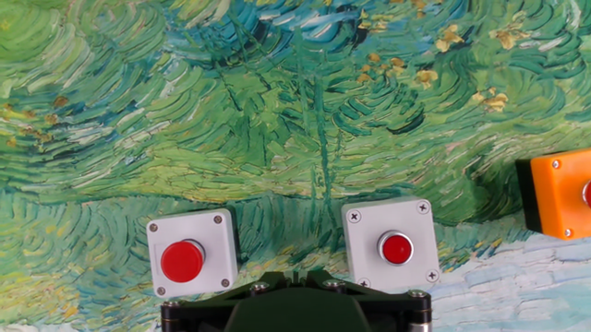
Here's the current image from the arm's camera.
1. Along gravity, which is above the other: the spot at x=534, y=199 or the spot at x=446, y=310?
The spot at x=534, y=199
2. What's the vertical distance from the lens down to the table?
17.4in
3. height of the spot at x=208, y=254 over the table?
2.6in
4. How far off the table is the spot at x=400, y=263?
3.7in
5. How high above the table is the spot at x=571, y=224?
2.5in
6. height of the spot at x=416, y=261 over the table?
3.2in
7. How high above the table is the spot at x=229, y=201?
0.0in
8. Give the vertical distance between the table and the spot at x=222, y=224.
2.6in
